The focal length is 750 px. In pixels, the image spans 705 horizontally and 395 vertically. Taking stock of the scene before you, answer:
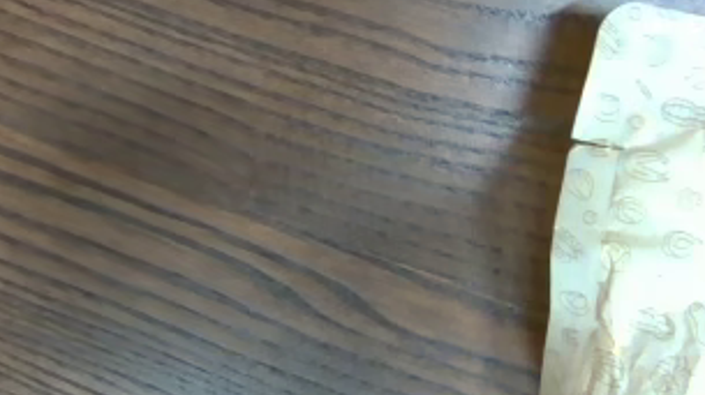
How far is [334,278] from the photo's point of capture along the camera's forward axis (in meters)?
0.18

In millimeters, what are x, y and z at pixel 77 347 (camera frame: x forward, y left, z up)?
(184, 70, -38)

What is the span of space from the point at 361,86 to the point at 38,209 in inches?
3.32

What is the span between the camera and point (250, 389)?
0.602ft

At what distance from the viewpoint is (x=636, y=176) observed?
0.14 metres

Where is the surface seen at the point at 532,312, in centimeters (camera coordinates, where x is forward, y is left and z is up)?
(17.7, -4.0, -2.6)

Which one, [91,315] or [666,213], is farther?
[91,315]

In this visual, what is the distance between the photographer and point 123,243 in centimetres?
17.8

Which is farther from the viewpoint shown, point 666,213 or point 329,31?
point 329,31

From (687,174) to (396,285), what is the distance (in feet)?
0.22

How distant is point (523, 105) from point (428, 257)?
0.04 m

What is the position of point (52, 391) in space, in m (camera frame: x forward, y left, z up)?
(0.186, 0.078, -0.050)

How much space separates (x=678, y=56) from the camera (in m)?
0.14

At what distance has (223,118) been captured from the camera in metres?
0.17

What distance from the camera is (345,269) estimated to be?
0.18m

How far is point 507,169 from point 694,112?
4.2 centimetres

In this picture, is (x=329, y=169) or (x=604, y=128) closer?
(x=604, y=128)

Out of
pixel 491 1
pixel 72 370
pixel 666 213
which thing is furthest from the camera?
pixel 72 370

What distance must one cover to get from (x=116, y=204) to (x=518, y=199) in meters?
0.09

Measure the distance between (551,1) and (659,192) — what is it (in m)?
0.05

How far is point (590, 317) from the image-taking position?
0.14 m

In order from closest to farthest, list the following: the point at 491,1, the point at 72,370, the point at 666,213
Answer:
the point at 666,213 → the point at 491,1 → the point at 72,370

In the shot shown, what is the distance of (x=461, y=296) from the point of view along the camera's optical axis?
0.581 ft
